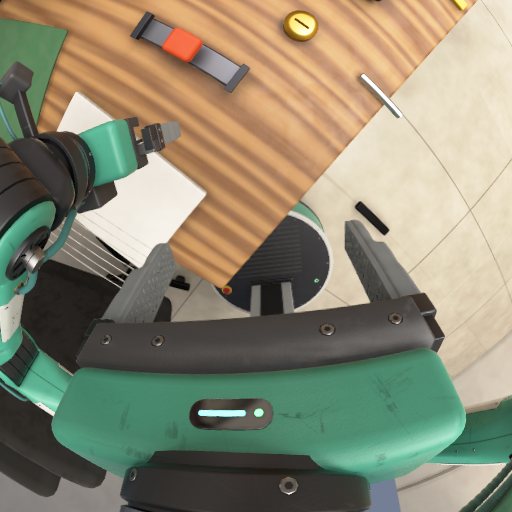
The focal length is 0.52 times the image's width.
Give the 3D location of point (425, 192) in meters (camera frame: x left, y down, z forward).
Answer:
(-0.919, -0.344, 1.208)

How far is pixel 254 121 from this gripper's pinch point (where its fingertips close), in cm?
32.9

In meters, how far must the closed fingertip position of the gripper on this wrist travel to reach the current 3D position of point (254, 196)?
0.333

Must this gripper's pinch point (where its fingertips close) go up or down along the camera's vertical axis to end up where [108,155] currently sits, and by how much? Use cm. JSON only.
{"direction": "up", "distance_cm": 7.0}

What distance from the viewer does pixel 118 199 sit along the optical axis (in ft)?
1.537

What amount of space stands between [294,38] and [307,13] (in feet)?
0.169

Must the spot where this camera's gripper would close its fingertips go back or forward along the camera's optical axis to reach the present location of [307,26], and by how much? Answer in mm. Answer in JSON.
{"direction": "forward", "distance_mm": 133}

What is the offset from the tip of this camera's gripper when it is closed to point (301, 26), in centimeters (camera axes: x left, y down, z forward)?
(-7.1, -35.0, 13.5)

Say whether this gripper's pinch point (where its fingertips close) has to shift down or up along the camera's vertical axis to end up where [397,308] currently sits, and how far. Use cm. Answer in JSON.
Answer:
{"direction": "down", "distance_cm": 2.3}

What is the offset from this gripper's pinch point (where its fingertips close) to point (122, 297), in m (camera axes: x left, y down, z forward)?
(0.066, 0.027, -0.047)

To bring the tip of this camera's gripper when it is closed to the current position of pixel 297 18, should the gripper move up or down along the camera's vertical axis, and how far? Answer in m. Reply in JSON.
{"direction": "up", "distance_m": 0.363}

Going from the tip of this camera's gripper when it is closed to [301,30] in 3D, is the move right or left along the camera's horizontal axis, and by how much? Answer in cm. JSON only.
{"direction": "right", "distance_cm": 7.1}

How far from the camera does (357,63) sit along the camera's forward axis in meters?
0.343

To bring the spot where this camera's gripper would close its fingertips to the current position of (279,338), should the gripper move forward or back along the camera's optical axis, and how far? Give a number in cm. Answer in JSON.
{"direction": "back", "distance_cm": 9.4}

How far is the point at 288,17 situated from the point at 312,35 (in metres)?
0.048

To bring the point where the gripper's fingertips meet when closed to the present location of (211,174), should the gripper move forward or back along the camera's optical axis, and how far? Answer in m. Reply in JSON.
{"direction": "forward", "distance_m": 0.296}

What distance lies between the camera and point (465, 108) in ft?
3.063

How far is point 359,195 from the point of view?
4.077 ft

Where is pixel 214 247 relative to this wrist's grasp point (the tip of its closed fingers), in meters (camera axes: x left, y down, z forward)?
(0.086, -0.011, 0.377)

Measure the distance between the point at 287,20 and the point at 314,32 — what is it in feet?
0.153
